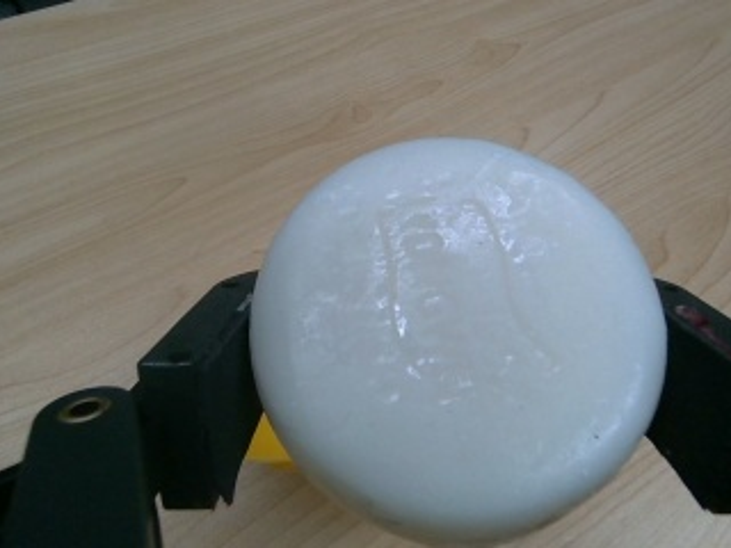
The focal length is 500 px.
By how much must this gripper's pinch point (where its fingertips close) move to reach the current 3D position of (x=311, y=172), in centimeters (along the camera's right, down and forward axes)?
(-4.4, -6.2, 15.6)

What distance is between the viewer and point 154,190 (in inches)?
10.29

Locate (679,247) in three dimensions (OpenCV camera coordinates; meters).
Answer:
(0.165, -0.014, 0.250)

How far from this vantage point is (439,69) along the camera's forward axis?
1.019 feet

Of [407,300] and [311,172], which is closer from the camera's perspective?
[407,300]

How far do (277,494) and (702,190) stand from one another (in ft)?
0.889

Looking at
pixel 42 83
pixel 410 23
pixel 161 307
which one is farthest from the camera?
pixel 410 23

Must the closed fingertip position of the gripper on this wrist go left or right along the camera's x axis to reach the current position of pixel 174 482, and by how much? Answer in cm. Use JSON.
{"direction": "left", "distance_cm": 4.2}

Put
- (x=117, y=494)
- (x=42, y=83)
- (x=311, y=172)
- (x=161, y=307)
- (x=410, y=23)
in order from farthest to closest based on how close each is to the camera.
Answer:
(x=410, y=23)
(x=42, y=83)
(x=311, y=172)
(x=161, y=307)
(x=117, y=494)

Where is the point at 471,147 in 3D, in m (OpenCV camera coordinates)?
(0.016, -0.019, 0.075)

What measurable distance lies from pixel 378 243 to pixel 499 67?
28.9 centimetres

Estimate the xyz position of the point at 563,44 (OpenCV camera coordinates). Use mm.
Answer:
(133, -155, 326)

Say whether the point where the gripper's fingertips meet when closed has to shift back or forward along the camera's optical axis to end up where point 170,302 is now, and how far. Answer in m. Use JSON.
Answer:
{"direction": "forward", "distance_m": 0.118}

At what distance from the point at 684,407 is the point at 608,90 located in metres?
0.291

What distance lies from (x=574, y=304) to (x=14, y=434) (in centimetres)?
22.4

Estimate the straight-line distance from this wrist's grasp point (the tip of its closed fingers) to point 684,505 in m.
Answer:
0.162

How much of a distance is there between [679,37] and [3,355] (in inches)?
17.33

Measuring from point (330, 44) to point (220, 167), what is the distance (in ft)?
0.383

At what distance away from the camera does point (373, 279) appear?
0.217 feet

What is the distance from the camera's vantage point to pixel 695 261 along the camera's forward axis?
9.68 inches

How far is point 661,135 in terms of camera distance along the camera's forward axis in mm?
288

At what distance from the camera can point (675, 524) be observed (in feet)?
0.617

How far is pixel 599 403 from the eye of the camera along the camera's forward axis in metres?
0.060

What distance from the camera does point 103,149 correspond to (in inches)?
10.79

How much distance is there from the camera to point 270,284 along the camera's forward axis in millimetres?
70

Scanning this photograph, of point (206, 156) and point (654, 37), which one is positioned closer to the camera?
point (206, 156)

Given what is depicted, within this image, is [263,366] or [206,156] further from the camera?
[206,156]
